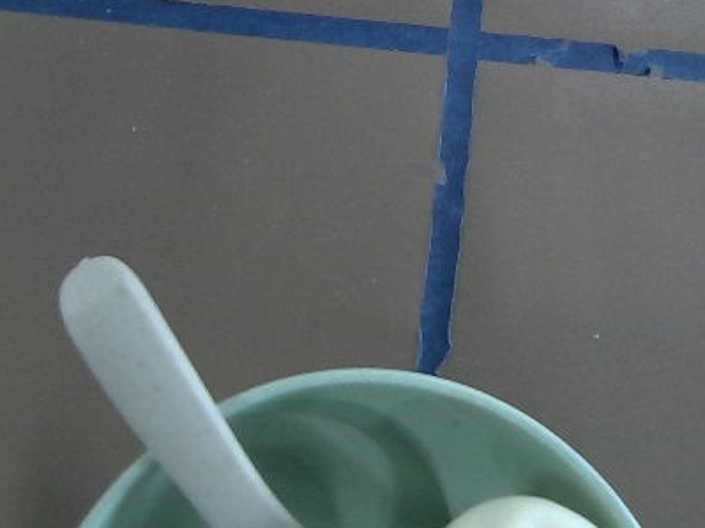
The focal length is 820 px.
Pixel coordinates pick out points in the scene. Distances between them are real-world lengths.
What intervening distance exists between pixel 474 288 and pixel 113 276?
102 millimetres

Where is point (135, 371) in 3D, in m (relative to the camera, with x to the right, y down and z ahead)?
(-0.050, 0.025, 0.194)

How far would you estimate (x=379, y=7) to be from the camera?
259 mm

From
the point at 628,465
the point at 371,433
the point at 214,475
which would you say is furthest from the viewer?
the point at 628,465

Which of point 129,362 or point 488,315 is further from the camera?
point 488,315

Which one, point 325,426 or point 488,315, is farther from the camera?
point 488,315

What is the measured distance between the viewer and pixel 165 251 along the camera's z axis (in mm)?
245

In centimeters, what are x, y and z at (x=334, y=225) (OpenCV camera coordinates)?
(-0.5, -1.2, 24.5)

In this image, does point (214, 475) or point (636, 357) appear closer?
point (214, 475)

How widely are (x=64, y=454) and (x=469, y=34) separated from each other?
174 mm

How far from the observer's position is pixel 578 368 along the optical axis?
0.765ft

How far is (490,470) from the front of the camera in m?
0.205

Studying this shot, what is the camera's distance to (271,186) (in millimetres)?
248

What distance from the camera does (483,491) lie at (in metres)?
0.208

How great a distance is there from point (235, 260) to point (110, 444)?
0.062m

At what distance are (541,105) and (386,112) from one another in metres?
0.048

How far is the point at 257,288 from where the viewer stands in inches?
9.53

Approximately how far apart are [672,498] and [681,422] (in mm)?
21

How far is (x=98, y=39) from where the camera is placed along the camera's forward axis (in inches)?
10.27

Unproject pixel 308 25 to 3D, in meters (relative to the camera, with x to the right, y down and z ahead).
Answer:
(-0.014, -0.076, 0.259)

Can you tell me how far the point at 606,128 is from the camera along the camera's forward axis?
24.7 centimetres

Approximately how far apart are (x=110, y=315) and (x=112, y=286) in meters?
0.012

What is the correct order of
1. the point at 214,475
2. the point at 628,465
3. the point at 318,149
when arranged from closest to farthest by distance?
the point at 214,475, the point at 628,465, the point at 318,149
